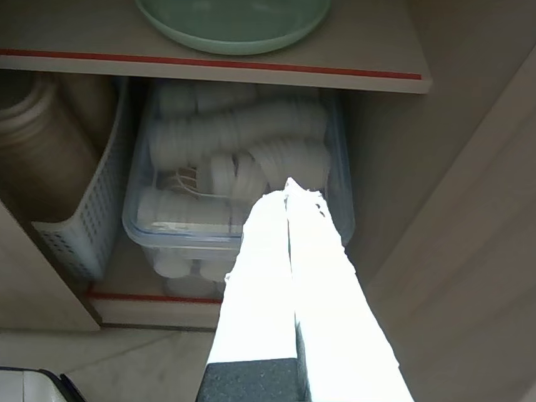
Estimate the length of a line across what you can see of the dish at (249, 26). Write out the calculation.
True span ≈ 15.7 cm
Opposite edges: (153, 26), (318, 26)
Span in the image = 318 − 153 = 165 px
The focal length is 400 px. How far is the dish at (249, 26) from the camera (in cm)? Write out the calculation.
Distance from the camera = focal length × true span ÷ span in the image = 400 × 15.7 ÷ 165 = 38.1 cm
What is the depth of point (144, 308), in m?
0.65
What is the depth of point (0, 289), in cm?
52.5
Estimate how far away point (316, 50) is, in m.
0.39
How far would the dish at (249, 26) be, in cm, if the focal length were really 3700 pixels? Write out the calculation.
Distance from the camera = focal length × true span ÷ span in the image = 3700 × 15.7 ÷ 165 = 352.1 cm
